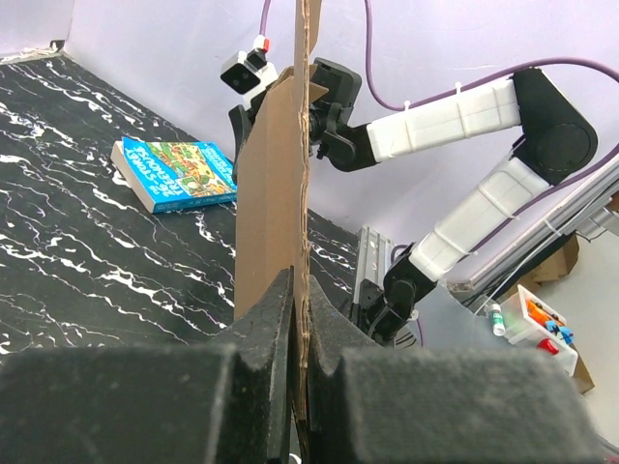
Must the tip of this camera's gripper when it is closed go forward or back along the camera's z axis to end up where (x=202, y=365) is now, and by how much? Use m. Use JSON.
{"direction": "back", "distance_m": 0.117}

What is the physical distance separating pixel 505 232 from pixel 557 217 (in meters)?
0.10

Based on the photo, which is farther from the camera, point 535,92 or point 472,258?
point 472,258

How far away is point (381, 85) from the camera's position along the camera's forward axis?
714 mm

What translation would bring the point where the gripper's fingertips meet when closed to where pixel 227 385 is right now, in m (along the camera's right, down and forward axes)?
(-0.005, -0.005, -0.113)

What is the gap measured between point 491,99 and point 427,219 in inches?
17.07

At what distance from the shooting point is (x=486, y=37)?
0.64 m

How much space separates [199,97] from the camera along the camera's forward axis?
78.8 centimetres

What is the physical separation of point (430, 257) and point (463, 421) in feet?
1.72

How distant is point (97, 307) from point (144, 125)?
424 millimetres

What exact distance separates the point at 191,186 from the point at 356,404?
2.032 ft

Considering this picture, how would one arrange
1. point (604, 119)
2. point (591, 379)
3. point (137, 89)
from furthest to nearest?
point (591, 379) → point (137, 89) → point (604, 119)

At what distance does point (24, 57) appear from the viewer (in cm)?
66.9

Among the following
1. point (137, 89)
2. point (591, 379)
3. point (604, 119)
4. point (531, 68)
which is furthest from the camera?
point (591, 379)

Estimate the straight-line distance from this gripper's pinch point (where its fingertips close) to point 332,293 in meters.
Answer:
0.50

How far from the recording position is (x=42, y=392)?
0.03m

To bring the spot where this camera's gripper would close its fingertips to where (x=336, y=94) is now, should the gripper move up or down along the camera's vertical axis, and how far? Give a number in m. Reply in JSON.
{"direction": "up", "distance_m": 0.210}

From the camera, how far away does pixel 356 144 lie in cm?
51.5

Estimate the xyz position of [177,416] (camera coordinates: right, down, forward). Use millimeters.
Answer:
(-10, 14, 30)

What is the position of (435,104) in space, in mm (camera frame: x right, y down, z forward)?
(163, -159, 462)

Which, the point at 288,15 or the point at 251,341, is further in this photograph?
the point at 288,15

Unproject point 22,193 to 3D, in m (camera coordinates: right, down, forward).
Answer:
(-0.348, -0.051, 0.466)

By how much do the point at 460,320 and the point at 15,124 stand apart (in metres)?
0.87

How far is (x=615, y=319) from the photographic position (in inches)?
93.46

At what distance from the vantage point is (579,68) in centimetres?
64.4

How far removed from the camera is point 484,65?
664 millimetres

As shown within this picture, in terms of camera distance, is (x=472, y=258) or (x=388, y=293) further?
(x=472, y=258)
